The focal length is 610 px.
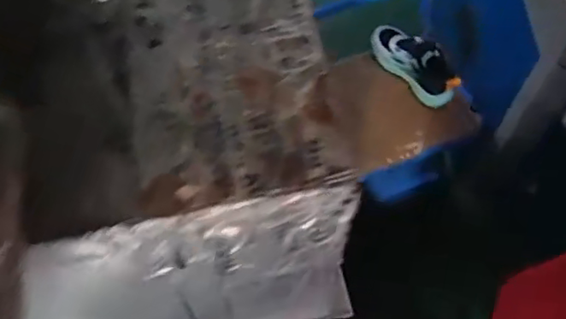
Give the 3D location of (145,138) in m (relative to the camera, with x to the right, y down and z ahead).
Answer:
(-0.107, -0.016, 0.475)

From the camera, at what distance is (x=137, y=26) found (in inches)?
20.95

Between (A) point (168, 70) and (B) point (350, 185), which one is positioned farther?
(A) point (168, 70)

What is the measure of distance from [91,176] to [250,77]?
15.1 cm

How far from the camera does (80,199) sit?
443 mm

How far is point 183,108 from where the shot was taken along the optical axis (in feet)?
1.598

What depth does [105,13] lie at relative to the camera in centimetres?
53.6

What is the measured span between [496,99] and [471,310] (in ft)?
2.081

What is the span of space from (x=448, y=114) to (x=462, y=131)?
4.8 cm

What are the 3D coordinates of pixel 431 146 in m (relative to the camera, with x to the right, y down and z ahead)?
(0.298, -0.026, 1.216)

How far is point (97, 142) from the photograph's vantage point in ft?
1.527

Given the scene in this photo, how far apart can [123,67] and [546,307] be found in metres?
0.401

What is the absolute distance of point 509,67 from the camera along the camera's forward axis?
4.461ft

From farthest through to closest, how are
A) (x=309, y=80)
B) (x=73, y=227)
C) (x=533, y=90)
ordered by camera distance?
(x=533, y=90) → (x=309, y=80) → (x=73, y=227)

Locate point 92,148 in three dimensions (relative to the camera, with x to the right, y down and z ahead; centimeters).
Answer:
(-14.4, -0.8, 46.2)

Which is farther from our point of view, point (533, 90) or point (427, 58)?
point (427, 58)

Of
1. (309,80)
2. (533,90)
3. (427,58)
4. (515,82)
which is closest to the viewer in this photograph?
(309,80)

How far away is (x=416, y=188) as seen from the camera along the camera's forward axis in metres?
1.546

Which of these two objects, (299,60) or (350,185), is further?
(299,60)

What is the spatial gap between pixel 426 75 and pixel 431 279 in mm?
699

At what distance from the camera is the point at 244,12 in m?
0.542

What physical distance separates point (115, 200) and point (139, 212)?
0.020 m

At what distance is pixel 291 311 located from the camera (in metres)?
0.805
